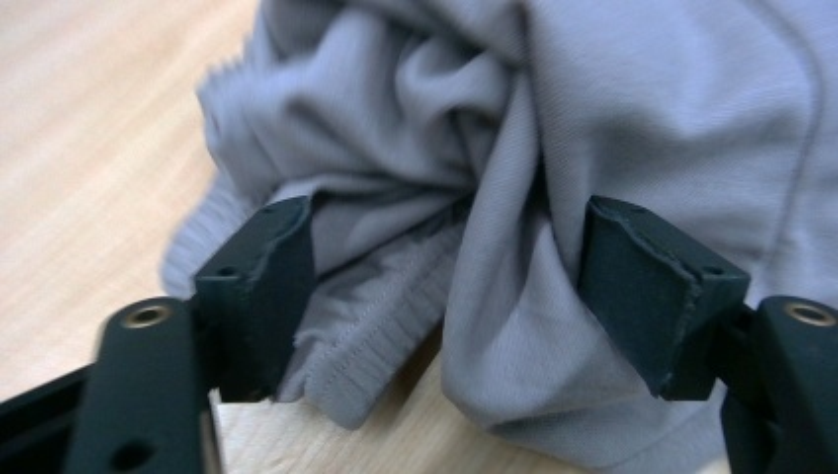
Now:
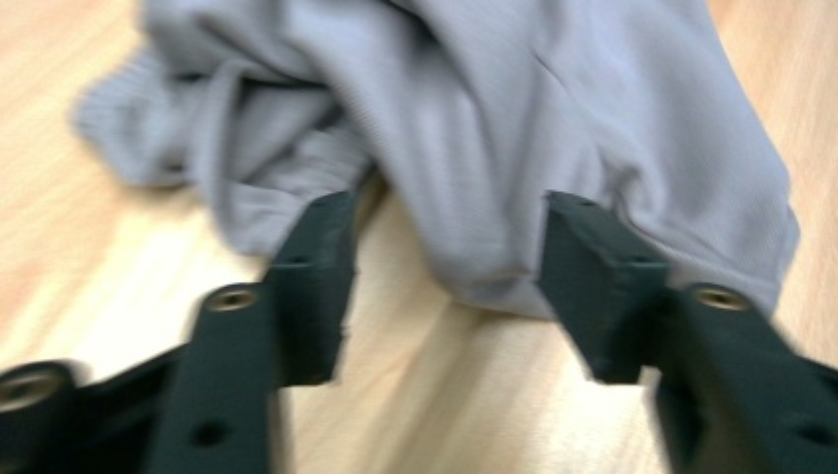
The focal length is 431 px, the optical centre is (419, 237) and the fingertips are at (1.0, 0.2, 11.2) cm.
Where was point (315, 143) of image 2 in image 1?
[400, 253]
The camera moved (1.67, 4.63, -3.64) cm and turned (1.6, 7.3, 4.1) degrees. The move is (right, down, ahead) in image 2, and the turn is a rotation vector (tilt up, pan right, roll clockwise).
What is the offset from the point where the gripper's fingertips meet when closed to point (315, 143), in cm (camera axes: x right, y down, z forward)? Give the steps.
Match in image 1: (400, 253)
Lens distortion: small
With the camera's turn undone = (400, 253) rotated by (-1.6, -7.3, -4.1) degrees = (346, 269)
Disparity in y = 269 - 143 = 126 px
Pixels from centre = 269 - 237 = 32 px
Depth = (focal length × move down - pixels from centre × move ahead) / disparity = (431 × 4.63 - 32 × (-3.64)) / 126 = (1995.53 - (-116.48)) / 126 = 2112.01 / 126 = 16.8 cm
Right of the camera = (x - centre x) × depth / focal length = (315 - 419) × 16.8 / 431 = -4.1 cm
Down from the camera = (y - centre y) × depth / focal length = (143 - 237) × 16.8 / 431 = -3.7 cm
Offset = (right, down, depth) - fingertips = (-4.1, -3.7, 16.8) - (1.0, 0.2, 11.2) = (-5.1, -3.9, 5.6) cm
Would closing now pinch that exact spot? no
